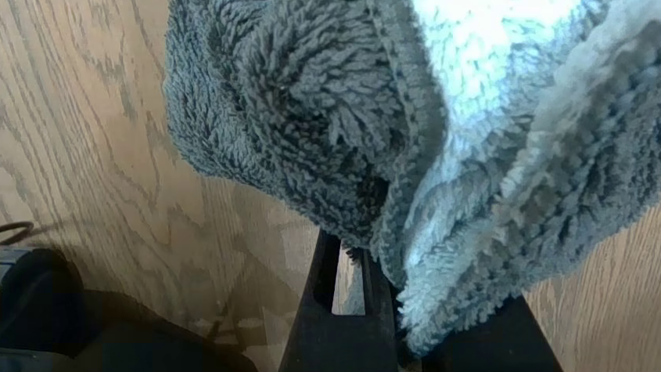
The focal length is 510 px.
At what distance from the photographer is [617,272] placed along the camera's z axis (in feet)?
1.626

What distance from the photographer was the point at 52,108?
1.531 feet

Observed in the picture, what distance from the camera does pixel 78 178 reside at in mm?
496

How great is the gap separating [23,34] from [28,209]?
174mm

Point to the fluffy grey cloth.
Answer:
(439,88)

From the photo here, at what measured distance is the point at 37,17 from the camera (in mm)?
432

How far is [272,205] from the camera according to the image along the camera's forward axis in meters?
0.490

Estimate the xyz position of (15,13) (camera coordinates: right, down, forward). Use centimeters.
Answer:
(-26.5, -14.5, 43.2)

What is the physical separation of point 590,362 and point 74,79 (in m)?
0.604

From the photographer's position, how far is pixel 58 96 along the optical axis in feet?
1.515

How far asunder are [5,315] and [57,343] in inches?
2.75

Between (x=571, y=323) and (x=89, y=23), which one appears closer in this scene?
(x=89, y=23)

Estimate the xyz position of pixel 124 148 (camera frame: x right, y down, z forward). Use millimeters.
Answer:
(-191, -35, 479)

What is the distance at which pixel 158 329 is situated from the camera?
1.858ft

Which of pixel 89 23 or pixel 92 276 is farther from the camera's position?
pixel 92 276

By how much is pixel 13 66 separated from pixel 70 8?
8.0 cm

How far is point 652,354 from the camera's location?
550 millimetres
